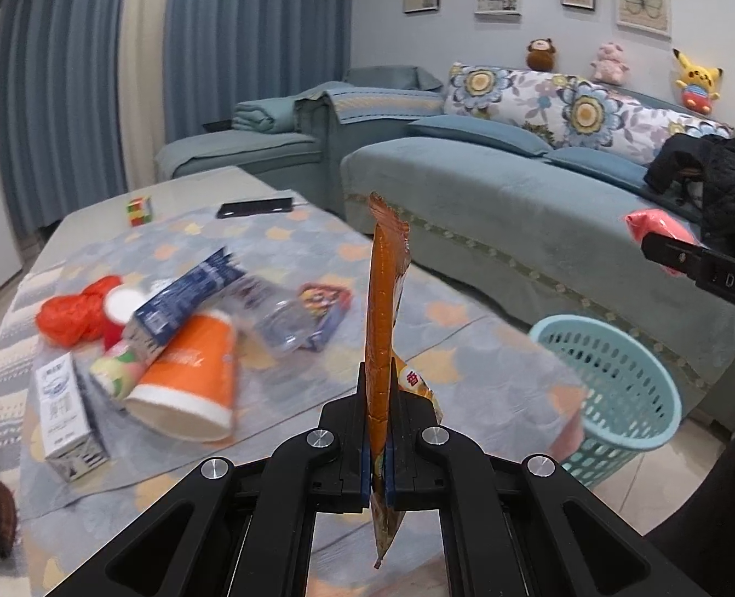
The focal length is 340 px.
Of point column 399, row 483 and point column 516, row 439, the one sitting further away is point column 516, row 439.
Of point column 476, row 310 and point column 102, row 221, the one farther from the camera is point column 102, row 221.
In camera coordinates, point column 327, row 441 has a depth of 0.077 m.
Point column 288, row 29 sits 1.847 m from the camera.
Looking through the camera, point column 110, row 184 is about 1.630 m away.
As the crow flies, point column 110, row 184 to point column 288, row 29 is 1.668 m.
